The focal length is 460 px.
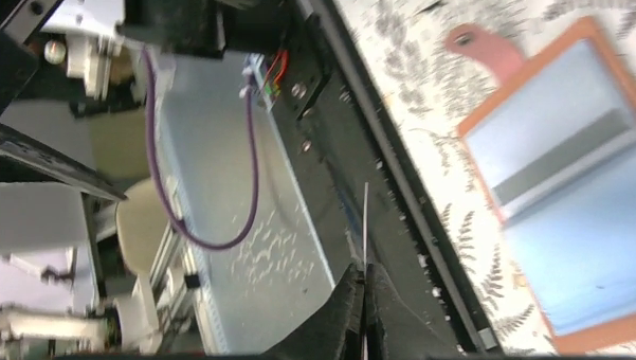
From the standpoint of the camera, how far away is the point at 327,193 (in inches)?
17.37

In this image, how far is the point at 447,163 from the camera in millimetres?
317

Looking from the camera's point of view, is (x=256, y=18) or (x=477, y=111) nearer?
(x=477, y=111)

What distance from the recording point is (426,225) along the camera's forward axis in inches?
13.52

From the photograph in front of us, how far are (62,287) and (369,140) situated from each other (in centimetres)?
344.3

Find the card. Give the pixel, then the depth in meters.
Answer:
[365,219], 0.395 meters

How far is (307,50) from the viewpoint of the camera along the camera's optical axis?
1.489 ft

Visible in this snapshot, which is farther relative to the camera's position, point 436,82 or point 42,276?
point 42,276

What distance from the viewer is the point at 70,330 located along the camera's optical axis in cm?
94.5

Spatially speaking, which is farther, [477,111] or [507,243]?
[477,111]

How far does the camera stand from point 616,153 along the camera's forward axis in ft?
0.699

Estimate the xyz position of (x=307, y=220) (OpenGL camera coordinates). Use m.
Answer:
(-0.010, -0.043, -0.477)

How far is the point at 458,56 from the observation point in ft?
1.000

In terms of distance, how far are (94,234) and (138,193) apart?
2.813 ft

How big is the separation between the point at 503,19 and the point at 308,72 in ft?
0.708

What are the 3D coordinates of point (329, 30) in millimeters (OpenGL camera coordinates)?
(12, 137, -433)

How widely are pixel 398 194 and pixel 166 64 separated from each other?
2.057ft

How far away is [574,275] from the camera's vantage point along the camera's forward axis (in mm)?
229
